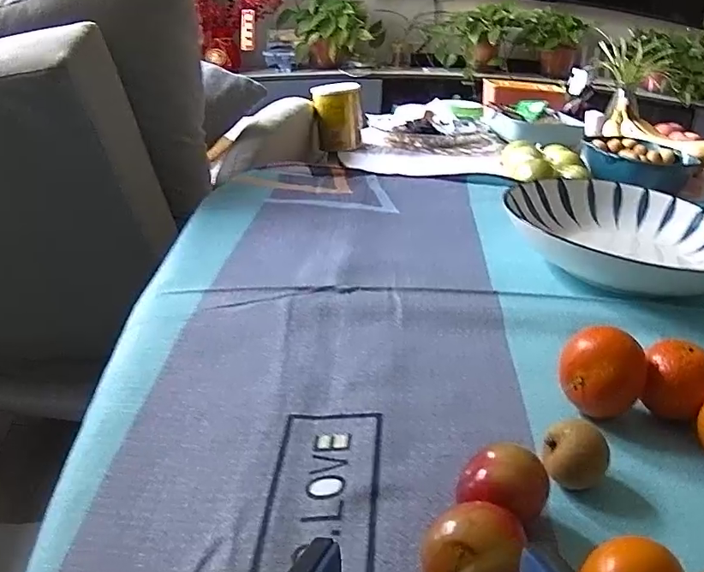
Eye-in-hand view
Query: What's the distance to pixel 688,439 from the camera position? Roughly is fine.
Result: Roughly 245 mm
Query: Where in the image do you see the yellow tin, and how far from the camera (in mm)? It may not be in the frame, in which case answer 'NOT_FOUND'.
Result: 338,116, 1151 mm
